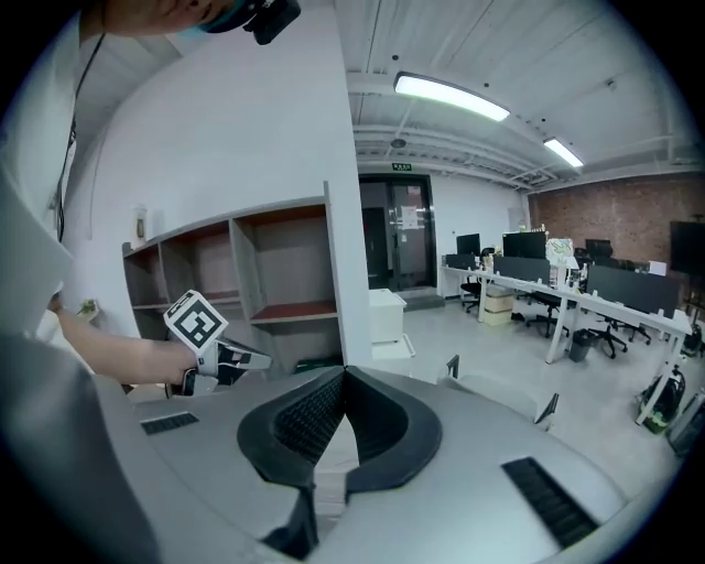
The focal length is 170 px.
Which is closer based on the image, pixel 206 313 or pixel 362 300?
pixel 206 313

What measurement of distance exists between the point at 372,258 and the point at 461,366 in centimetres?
232.9

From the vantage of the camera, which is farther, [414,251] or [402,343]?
[414,251]

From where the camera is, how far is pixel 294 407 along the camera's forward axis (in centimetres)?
6.5

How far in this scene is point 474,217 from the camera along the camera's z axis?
300.2cm

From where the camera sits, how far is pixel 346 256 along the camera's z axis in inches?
20.31

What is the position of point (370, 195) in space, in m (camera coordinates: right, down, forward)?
(0.387, -1.672, 2.965)

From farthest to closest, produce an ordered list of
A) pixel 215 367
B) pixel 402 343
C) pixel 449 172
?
1. pixel 449 172
2. pixel 402 343
3. pixel 215 367

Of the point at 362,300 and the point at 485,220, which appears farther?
the point at 485,220

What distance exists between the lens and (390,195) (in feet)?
9.766

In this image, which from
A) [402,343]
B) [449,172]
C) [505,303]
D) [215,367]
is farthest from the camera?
[449,172]

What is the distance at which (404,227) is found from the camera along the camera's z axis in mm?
3097

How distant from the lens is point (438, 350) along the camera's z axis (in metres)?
1.683

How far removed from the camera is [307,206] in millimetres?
373

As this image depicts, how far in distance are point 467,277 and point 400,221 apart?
170.3 centimetres

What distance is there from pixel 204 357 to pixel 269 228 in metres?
0.420

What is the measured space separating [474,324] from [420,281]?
4.592ft

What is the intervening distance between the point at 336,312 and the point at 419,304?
2863 millimetres

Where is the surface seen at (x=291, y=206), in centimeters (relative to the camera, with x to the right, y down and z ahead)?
(-14.1, -18.2, 36.4)

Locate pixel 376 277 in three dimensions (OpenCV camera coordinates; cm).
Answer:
(50.6, -11.1, 324.6)

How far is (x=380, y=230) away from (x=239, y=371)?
3186mm

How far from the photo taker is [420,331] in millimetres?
2188

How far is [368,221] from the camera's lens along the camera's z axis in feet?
10.045
